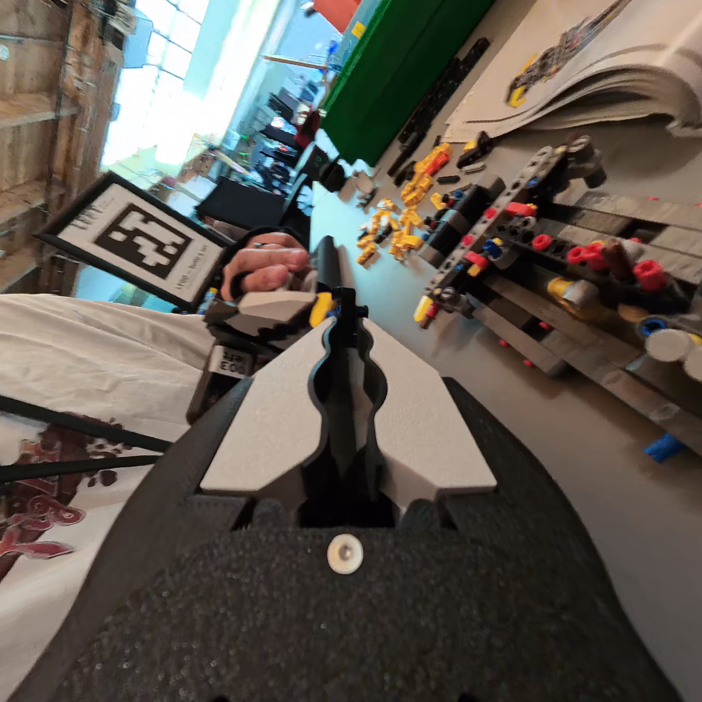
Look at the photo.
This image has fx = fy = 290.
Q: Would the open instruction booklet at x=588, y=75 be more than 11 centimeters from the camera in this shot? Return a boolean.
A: true
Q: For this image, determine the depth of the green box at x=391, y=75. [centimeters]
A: about 39.9 centimeters
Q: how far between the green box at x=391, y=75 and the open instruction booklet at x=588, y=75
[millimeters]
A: about 367 millimeters
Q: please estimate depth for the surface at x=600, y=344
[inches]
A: about 4.2 inches
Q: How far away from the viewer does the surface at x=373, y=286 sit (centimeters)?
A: about 29.8 centimeters
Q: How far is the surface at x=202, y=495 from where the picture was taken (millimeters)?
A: about 63 millimeters
